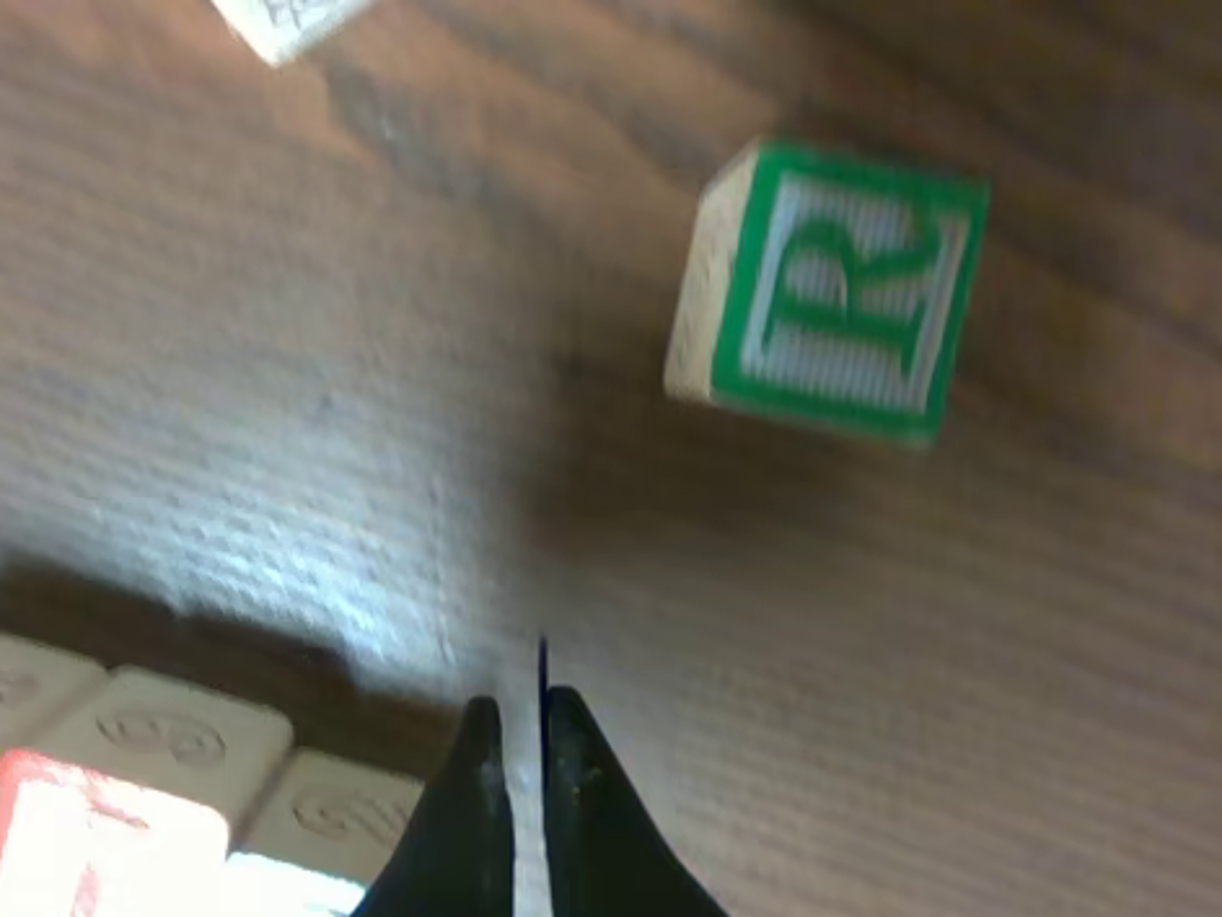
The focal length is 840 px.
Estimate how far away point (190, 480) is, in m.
0.131
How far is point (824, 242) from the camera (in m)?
0.096
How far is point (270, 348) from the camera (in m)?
0.129
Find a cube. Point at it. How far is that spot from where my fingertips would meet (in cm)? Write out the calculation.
Where the fingertips would meet: pixel (499, 771), depth ≈ 9.5 cm
Cube: pixel (133, 788), depth ≈ 10.6 cm
Forward = object depth − fingertip depth = 10.6 − 9.5 = 1.1 cm
Right of the fingertips ≈ -4.6 cm
Down from the fingertips ≈ 0.6 cm
Straight-line distance = √(forward² + right² + down²) = √(1.1² + (-4.6)² + 0.6²) = 4.8 cm
